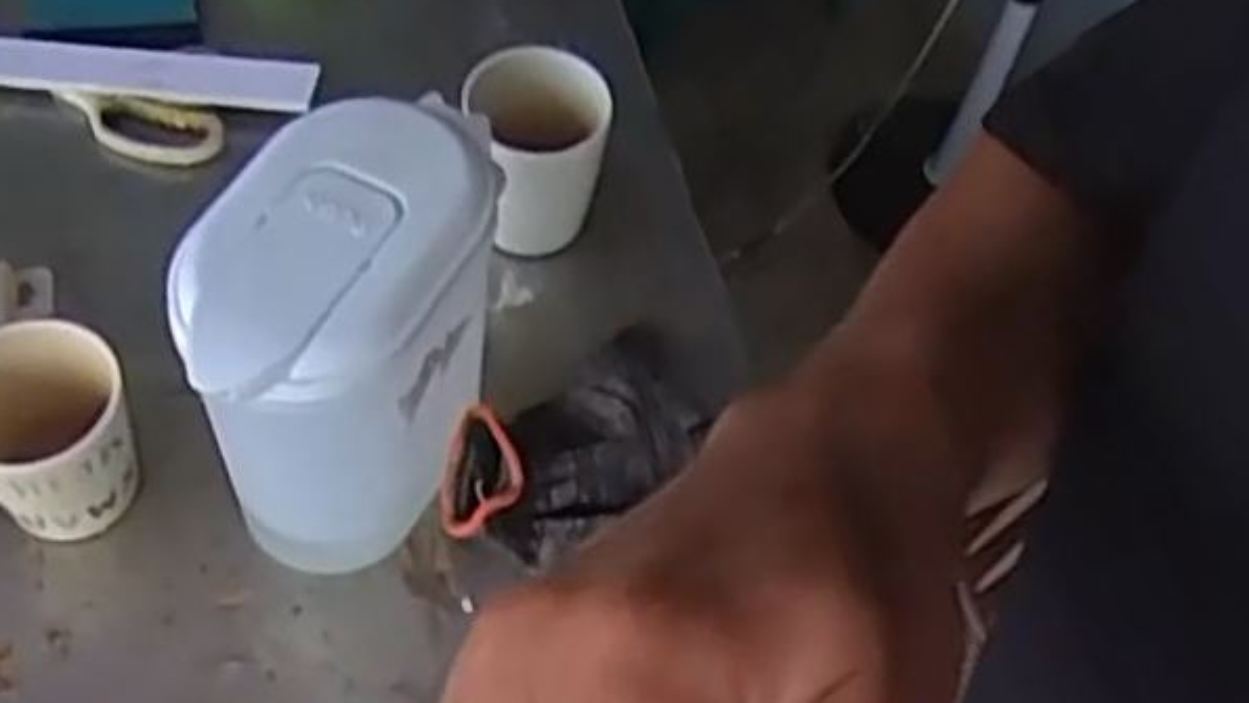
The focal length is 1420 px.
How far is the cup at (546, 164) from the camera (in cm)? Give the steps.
Opposite edges: (536, 44), (536, 258)
True size ≈ 11.2 cm
Apparent size = 258 − 44 = 214 px
Distance from the camera = focal length × true size / apparent size = 1420 × 11.2 / 214 = 74.3 cm
